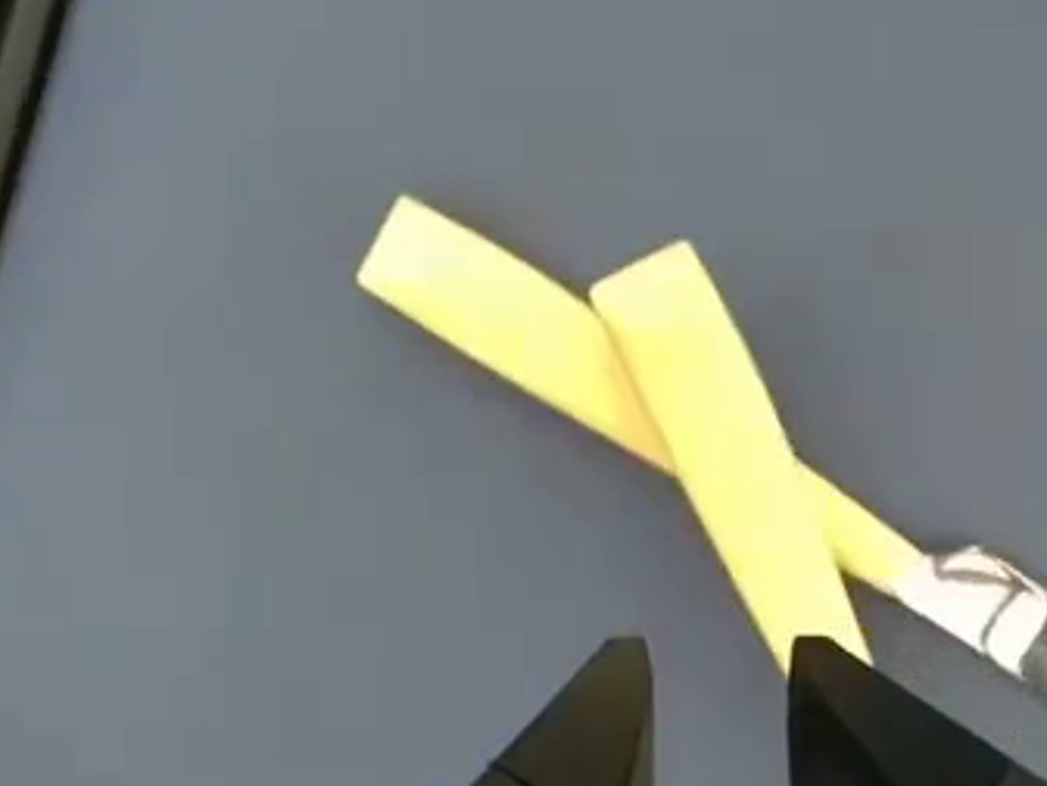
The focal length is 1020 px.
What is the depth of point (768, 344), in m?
0.181
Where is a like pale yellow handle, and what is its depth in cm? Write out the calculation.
Location: (662, 307)
Edges: (686, 493), (786, 442)
Size in the image = √((786 − 686)² + (493 − 442)²) = 112 px
Real size ≈ 1.8 cm
Distance from the camera = focal length × real size / size in the image = 1020 × 1.8 / 112 = 16.4 cm
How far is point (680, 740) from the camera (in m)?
0.196
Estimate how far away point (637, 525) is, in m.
0.190
